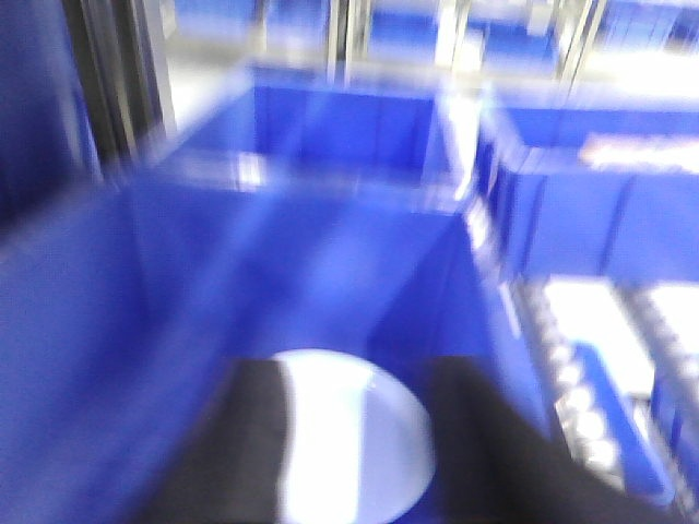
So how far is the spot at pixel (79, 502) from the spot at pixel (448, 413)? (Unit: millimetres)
402
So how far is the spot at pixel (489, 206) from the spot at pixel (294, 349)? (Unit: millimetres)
324
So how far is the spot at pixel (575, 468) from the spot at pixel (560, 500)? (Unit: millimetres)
10
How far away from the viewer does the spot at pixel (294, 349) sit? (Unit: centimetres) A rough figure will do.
59
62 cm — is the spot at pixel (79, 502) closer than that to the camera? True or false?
True
